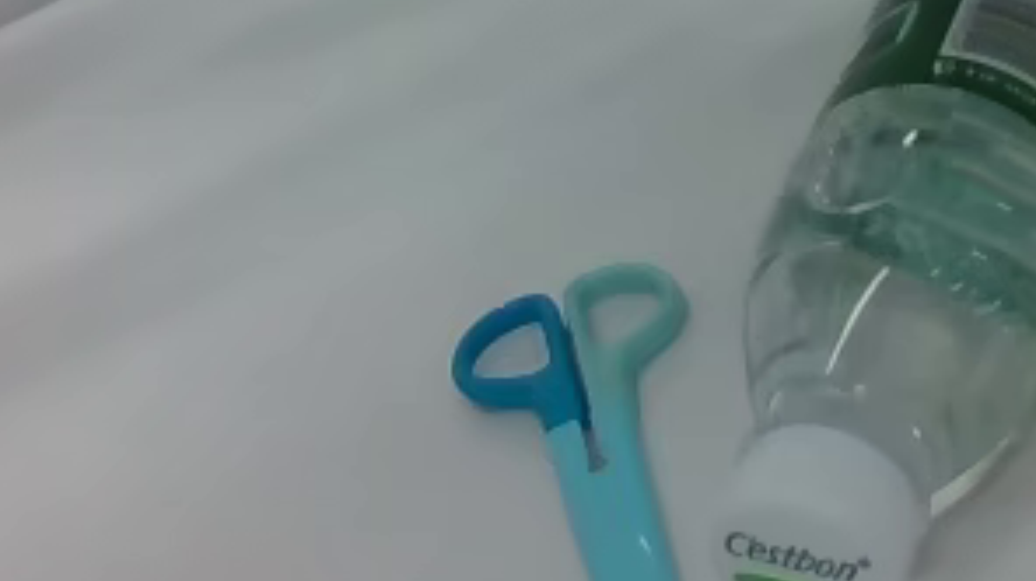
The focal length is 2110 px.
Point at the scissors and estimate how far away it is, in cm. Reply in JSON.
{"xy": [582, 397], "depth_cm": 44.0}
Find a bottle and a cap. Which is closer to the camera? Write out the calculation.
Bottle: at (925, 253), depth: about 37.2 cm
Cap: at (824, 519), depth: about 33.0 cm
Comparison: 33.0 < 37.2
Closer to the camera: cap
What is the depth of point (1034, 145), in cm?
39.0
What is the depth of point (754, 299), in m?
0.387
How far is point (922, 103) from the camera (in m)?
0.393
